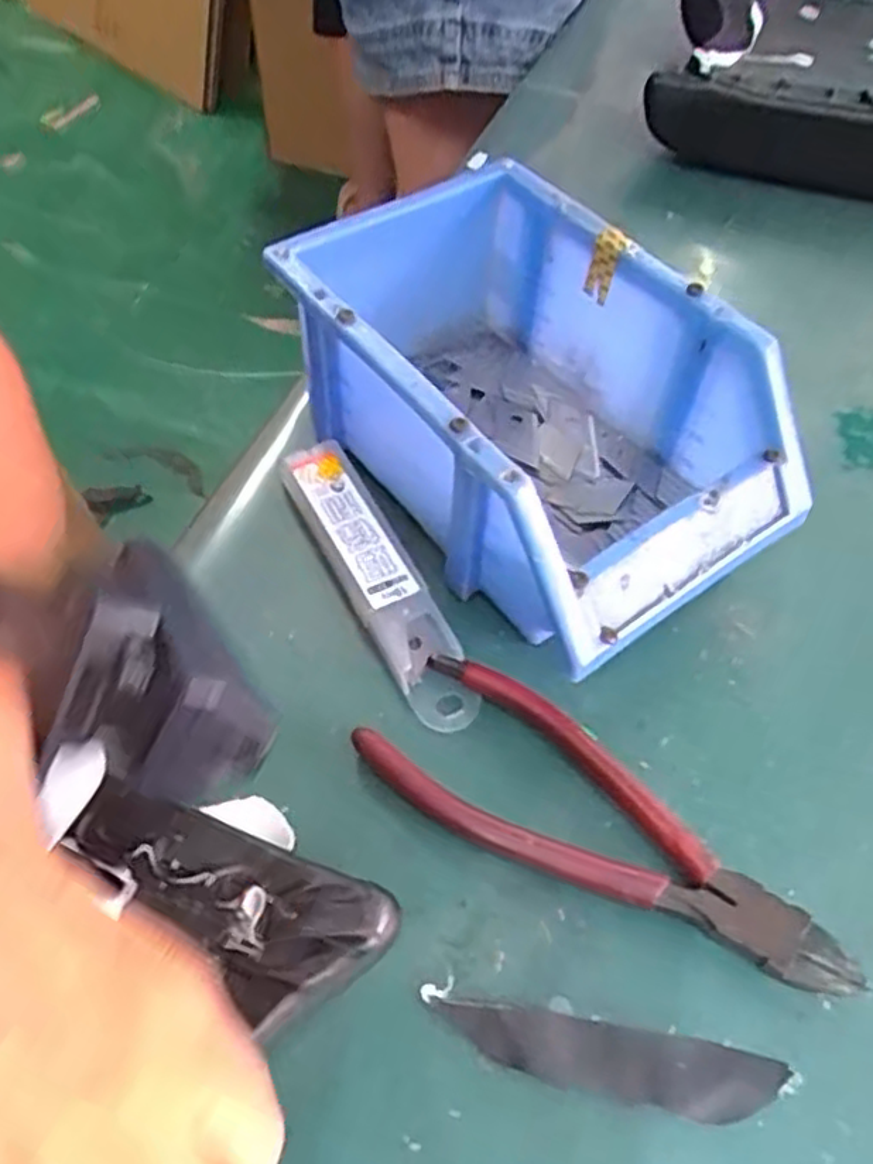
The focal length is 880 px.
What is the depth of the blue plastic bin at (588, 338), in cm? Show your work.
Edges: (320, 227), (664, 621)
Actual size across the view ≈ 20.1 cm
Size in pixels = √((664 − 320)² + (621 − 227)²) = 523 px
Distance = focal length × actual size / size in pixels = 880 × 20.1 / 523 = 33.8 cm
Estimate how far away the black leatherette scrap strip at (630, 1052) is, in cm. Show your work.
Edges: (424, 1003), (780, 1090)
Actual size across the view ≈ 9.8 cm
Size in pixels = √((780 − 424)² + (1090 − 1003)²) = 366 px
Distance = focal length × actual size / size in pixels = 880 × 9.8 / 366 = 23.6 cm
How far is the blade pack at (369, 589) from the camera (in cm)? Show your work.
Edges: (304, 449), (464, 728)
Actual size across the view ≈ 11.8 cm
Size in pixels = √((464 − 304)² + (728 − 449)²) = 322 px
Distance = focal length × actual size / size in pixels = 880 × 11.8 / 322 = 32.2 cm
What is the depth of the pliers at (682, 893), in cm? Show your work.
Edges: (367, 728), (838, 994)
Actual size across the view ≈ 16.4 cm
Size in pixels = √((838 − 367)² + (994 − 728)²) = 541 px
Distance = focal length × actual size / size in pixels = 880 × 16.4 / 541 = 26.7 cm
